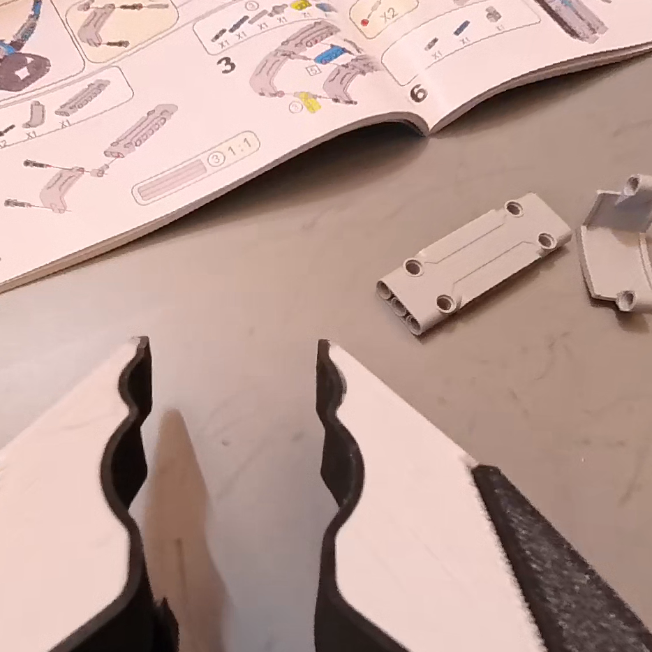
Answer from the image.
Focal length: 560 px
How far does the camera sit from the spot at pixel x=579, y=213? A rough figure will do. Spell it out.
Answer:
nine inches
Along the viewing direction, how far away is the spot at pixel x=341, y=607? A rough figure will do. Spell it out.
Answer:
three inches
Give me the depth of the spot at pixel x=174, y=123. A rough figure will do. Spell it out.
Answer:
eight inches
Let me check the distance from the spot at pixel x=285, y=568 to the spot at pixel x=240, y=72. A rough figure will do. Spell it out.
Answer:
seven inches
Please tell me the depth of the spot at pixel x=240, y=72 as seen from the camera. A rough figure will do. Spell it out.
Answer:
eight inches
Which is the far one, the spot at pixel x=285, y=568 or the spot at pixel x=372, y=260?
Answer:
the spot at pixel x=372, y=260
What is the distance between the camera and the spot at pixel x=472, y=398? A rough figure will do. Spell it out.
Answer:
seven inches
